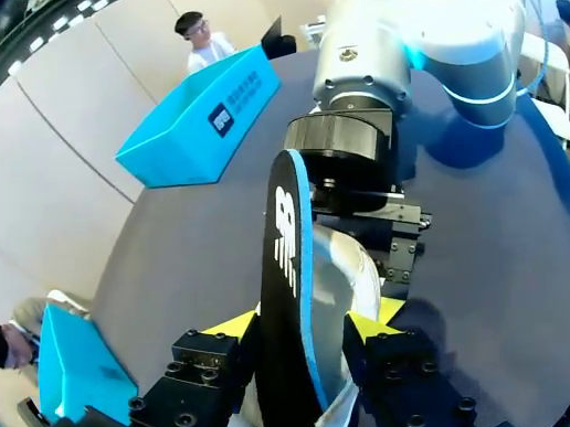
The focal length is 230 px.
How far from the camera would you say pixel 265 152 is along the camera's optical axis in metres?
0.42

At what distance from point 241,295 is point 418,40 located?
0.35 metres

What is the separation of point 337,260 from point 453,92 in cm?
23.0

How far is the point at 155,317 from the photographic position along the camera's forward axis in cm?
31.6

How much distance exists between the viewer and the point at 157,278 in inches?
14.16

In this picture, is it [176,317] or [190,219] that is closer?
[176,317]

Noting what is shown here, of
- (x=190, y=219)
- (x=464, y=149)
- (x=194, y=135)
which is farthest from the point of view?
(x=190, y=219)

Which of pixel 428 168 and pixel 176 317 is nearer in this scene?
pixel 428 168

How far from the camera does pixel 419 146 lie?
0.947 feet

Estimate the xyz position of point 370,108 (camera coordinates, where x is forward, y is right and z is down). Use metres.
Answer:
(0.161, 0.065, -0.083)

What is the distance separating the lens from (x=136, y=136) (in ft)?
1.70

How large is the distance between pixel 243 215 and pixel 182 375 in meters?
0.29

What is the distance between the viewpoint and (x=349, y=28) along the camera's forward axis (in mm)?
164

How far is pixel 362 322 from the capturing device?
0.299 feet

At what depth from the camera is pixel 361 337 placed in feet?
0.27

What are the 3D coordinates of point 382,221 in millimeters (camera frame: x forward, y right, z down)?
(166, 74, 5)

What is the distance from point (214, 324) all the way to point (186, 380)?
0.23 m

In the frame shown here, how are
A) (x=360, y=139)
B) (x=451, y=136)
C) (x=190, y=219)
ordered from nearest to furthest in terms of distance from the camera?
(x=360, y=139)
(x=451, y=136)
(x=190, y=219)

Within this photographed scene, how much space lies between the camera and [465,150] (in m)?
0.25

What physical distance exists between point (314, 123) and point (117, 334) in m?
0.51

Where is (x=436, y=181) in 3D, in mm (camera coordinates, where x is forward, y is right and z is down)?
(248, 190, -43)

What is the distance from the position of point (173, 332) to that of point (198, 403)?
0.973 ft
